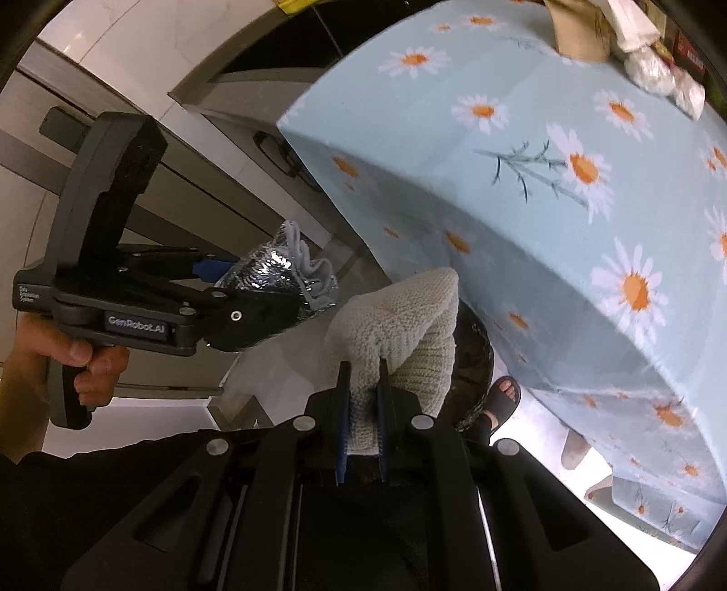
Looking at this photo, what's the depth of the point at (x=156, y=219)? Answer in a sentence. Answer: The point at (x=156, y=219) appears at a camera distance of 59.6 cm.
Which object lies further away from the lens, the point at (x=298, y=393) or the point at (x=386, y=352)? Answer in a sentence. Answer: Of the point at (x=298, y=393) and the point at (x=386, y=352), the more distant from the viewpoint is the point at (x=298, y=393).
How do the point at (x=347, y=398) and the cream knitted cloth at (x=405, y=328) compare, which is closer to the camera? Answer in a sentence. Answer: For the point at (x=347, y=398) versus the cream knitted cloth at (x=405, y=328), closer to the camera is the point at (x=347, y=398).
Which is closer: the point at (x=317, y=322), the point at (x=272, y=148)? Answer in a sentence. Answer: Checking the point at (x=317, y=322) against the point at (x=272, y=148), the one with less depth is the point at (x=272, y=148).
